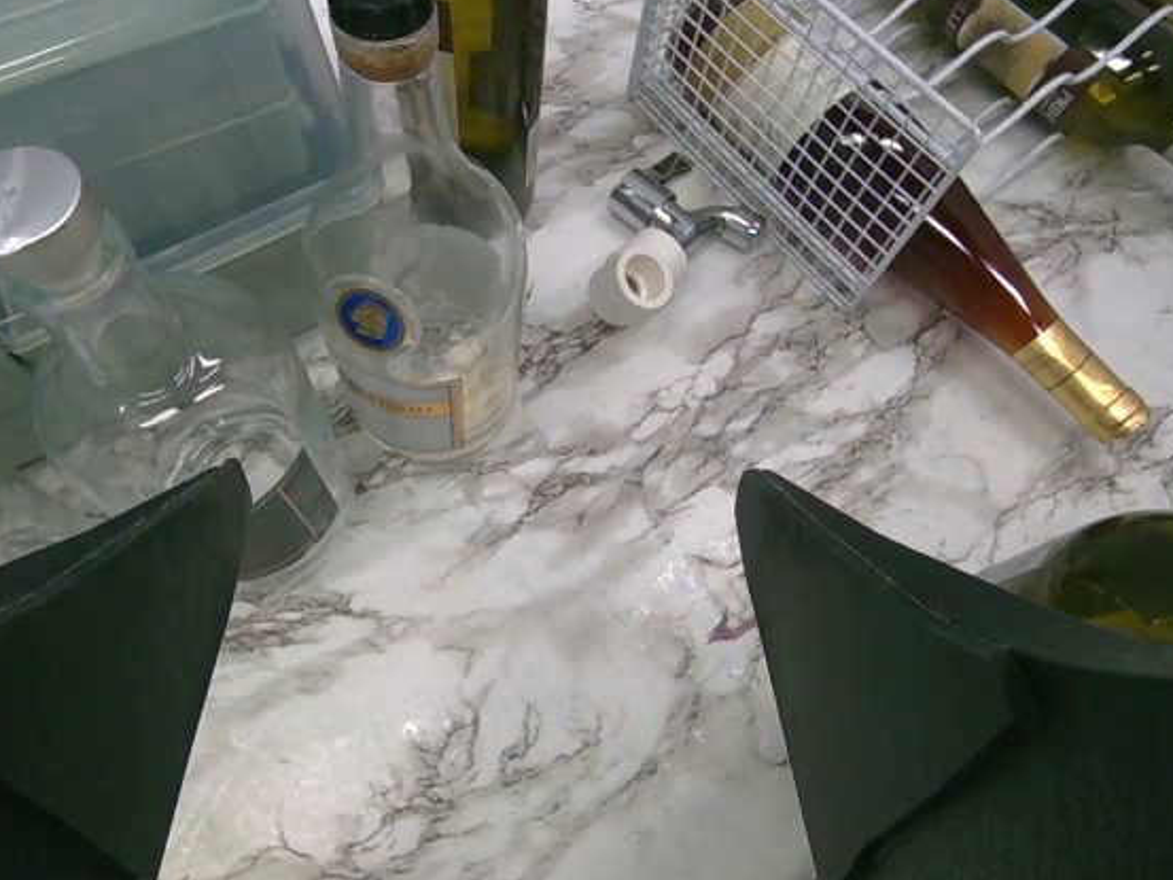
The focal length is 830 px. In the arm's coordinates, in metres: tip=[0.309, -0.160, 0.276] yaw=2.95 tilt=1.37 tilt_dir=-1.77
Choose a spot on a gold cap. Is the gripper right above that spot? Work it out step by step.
Gold cap: at (1065, 367)
Going straight down, the gripper lands at: (493, 698)
Gap right in the image ≈ 0.284 m
Gap up in the image ≈ 0.149 m
Image right, in the arm's axes = (cos(yaw), sin(yaw)) = (cos(2.95), sin(2.95)) = (-0.982, 0.190)
Image up, in the arm's axes = (-sin(yaw), cos(yaw)) = (-0.190, -0.982)
Move = gap right * image right + gap up * image up = 0.284 * (-0.982, 0.190) + 0.149 * (-0.190, -0.982) = (-0.307, -0.092) m
New position = tip + move = (0.309, -0.160) + (-0.307, -0.092) = (0.002, -0.252) m
Distance to move = sqrt((-0.307)^2 + (-0.092)^2) = 0.320 m
Lined up (within 0.02 m)? 0.320 >= 0.02, so no
